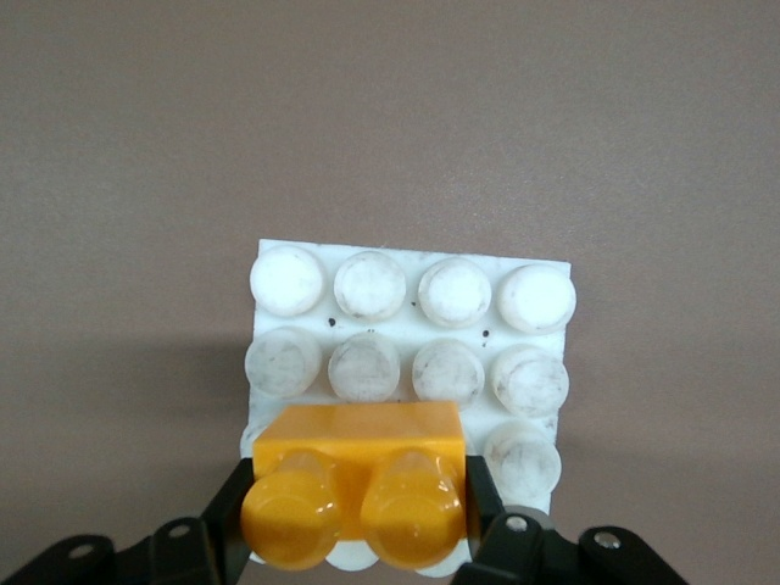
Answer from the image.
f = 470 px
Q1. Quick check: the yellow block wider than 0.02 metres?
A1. Yes.

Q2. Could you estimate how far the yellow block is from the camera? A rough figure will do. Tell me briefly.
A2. Maybe 0.13 metres.

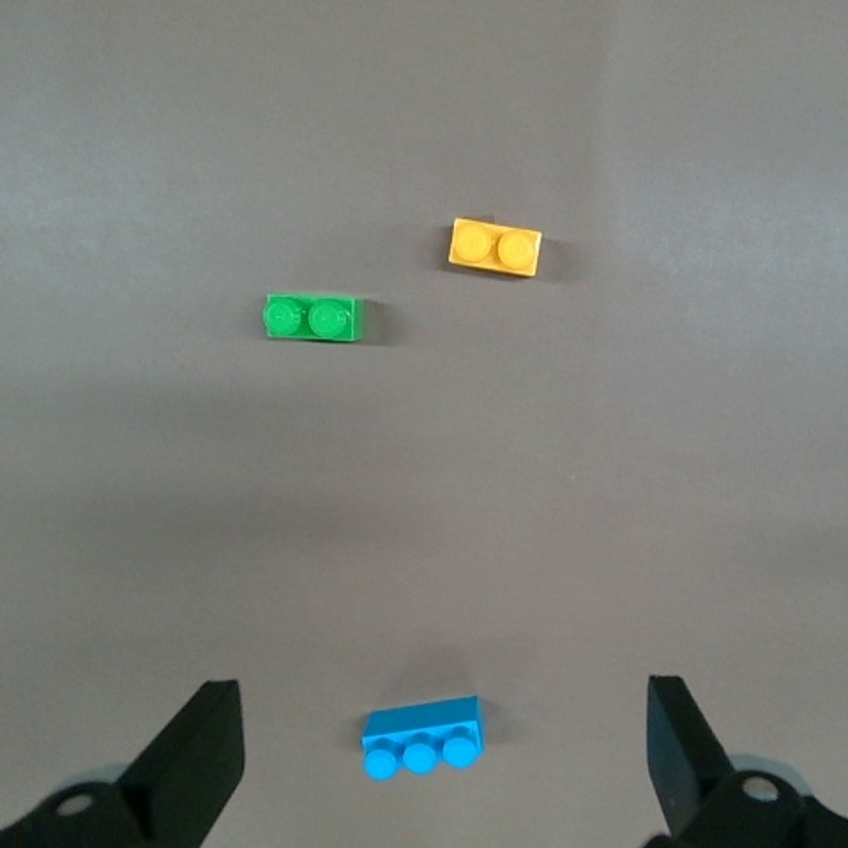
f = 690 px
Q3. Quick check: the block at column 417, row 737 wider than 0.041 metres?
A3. Yes.

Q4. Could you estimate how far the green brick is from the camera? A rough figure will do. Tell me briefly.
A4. Maybe 0.48 metres.

